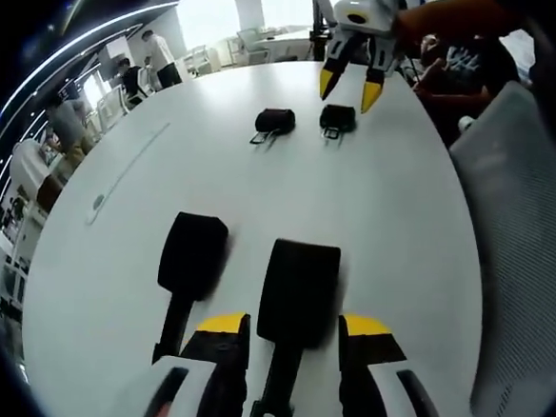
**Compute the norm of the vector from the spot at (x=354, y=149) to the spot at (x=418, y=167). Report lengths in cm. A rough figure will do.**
9 centimetres

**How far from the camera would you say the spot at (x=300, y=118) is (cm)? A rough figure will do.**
31 centimetres

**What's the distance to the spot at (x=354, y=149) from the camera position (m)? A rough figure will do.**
0.25 metres

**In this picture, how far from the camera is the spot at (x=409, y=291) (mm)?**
136 millimetres

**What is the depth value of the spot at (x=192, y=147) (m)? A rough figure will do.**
0.31 metres

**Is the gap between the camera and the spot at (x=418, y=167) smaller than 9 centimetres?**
no

